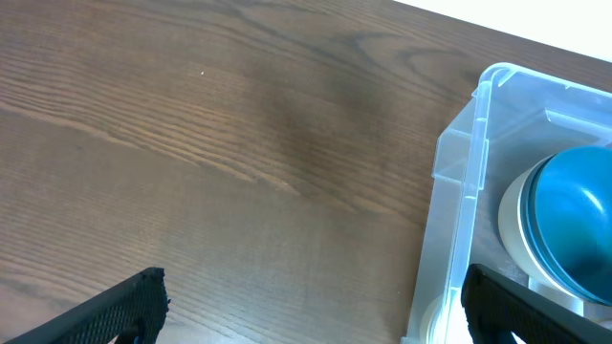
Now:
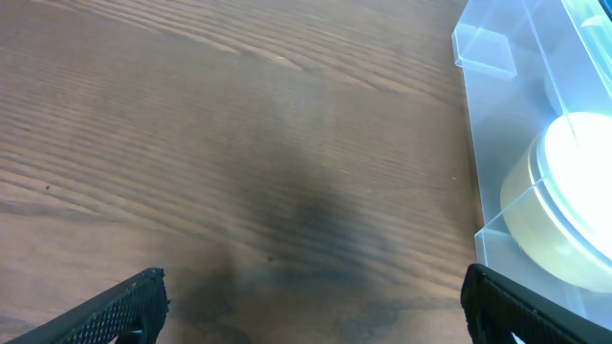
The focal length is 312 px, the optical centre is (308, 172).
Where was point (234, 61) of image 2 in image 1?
[251, 191]
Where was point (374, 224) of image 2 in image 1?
[333, 329]
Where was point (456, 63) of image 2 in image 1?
[432, 175]
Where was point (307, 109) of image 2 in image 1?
[300, 235]
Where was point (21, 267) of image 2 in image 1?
out of view
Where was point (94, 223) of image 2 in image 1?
[171, 327]
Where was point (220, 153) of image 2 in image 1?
[240, 276]
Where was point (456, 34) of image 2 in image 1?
[440, 142]
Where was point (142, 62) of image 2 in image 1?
[187, 197]
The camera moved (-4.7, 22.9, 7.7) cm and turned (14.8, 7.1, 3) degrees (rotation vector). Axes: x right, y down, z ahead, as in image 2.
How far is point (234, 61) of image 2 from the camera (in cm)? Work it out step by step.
In image 1: (251, 191)
Lens distortion: small
Without the rotation = (251, 191) rotated by (-14.8, -7.1, -3) degrees = (209, 282)
Parallax in y = 282 - 61 = 221 px
Pixels from centre = 282 - 172 = 110 px
Depth = (focal length * move down - pixels from centre * move ahead) / parallax = (312 * 22.9 - 110 * 7.7) / 221 = (7144.8 - 847) / 221 = 6297.8 / 221 = 28.5 cm
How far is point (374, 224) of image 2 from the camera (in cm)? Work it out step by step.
In image 1: (333, 329)
Lens distortion: small
Without the rotation = (333, 329) rotated by (-14.8, -7.1, -3) degrees = (307, 446)
Parallax in y = 446 - 224 = 222 px
Pixels from centre = 446 - 172 = 274 px
Depth = (focal length * move down - pixels from centre * move ahead) / parallax = (312 * 22.9 - 274 * 7.7) / 222 = (7144.8 - 2109.8) / 222 = 5035 / 222 = 22.7 cm
